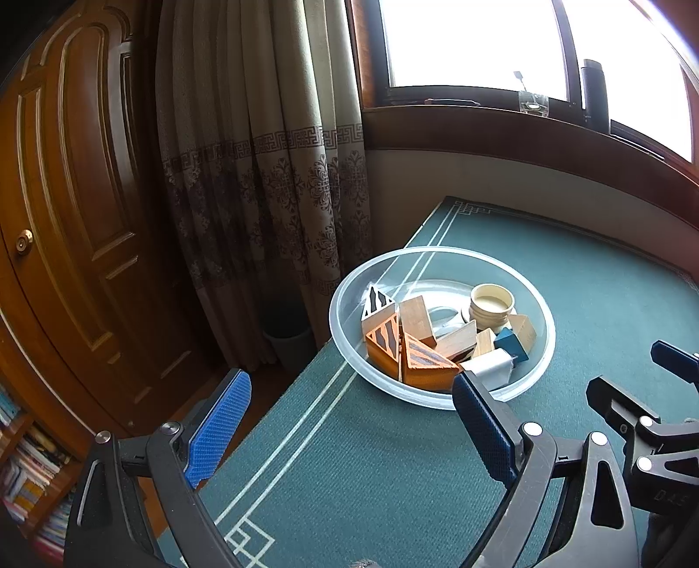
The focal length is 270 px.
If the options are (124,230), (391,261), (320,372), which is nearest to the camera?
(320,372)

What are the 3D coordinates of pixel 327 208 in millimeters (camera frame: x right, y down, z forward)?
(-54, -208, 623)

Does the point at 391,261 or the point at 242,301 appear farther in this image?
the point at 242,301

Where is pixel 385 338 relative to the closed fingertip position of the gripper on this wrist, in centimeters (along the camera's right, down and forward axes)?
(3.0, 0.2, 9.2)

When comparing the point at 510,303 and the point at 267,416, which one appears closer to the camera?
the point at 267,416

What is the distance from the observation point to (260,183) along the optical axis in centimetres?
70.7

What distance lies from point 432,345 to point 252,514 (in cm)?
20.6

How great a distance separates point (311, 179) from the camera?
1.901 feet

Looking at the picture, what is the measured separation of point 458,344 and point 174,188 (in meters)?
0.822

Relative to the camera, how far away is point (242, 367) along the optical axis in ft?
3.439

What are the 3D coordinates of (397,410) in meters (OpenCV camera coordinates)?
(0.038, 0.093, 0.200)

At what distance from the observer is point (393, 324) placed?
233 mm

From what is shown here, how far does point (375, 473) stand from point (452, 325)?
0.545 ft

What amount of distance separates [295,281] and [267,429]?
0.656 meters

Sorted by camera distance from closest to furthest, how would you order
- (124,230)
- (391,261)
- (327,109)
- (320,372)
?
(320,372) < (391,261) < (327,109) < (124,230)

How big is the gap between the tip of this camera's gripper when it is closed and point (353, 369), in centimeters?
11.3

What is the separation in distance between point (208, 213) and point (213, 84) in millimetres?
388

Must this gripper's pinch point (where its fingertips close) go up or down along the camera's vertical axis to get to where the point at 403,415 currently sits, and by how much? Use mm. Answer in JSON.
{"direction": "down", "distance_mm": 61}

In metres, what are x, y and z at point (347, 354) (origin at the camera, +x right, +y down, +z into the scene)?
(-0.002, 0.047, 0.211)

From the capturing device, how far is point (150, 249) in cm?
73.2

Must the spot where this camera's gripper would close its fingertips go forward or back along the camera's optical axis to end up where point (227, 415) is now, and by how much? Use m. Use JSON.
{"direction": "back", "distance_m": 0.044}

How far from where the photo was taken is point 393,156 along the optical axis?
0.602 meters

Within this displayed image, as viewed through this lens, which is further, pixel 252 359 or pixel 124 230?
pixel 252 359

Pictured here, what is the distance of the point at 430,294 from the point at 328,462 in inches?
8.68

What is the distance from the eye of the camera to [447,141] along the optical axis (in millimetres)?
512

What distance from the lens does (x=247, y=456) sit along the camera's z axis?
0.569 ft

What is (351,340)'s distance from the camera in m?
0.249
